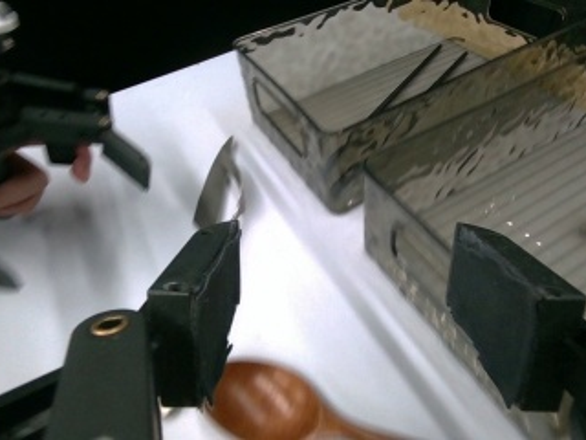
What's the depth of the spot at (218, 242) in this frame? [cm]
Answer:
Looks like 8.6 cm.
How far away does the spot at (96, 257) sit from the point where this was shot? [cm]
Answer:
Roughly 30.0 cm.
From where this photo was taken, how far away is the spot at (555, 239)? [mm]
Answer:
I'd estimate 252 mm.
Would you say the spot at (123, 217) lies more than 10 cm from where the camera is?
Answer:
yep
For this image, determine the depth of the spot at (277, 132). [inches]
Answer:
Roughly 12.8 in.
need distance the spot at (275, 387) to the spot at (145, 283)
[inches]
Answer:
That's roughly 5.0 in.
